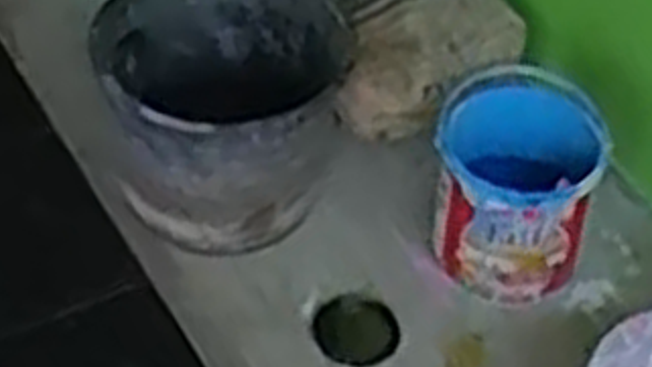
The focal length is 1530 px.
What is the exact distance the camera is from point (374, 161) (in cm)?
192.4

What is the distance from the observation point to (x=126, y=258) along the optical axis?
1850mm

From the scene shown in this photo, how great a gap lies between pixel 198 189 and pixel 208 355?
0.612 ft

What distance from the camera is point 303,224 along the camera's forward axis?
6.075 feet

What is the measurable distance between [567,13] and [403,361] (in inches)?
24.79

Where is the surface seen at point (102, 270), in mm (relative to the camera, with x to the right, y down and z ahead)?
(-269, 105, 1841)

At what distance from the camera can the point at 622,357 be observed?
5.373 ft

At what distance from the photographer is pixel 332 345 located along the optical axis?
1752mm

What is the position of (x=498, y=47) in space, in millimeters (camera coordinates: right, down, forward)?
(222, -175, 1984)

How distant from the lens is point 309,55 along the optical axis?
185.3 cm

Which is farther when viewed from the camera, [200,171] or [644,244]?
[644,244]

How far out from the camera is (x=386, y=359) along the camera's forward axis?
173.8 cm

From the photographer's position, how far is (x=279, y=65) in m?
1.873

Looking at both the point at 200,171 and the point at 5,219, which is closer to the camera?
the point at 200,171

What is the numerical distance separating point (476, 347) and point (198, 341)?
0.312m

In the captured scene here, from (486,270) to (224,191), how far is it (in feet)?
1.024

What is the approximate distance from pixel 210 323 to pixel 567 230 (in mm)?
416

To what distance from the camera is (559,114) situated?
5.935 feet

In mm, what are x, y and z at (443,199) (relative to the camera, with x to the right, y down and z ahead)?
(133, 18, 1757)

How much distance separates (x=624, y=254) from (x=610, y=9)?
37.4 centimetres
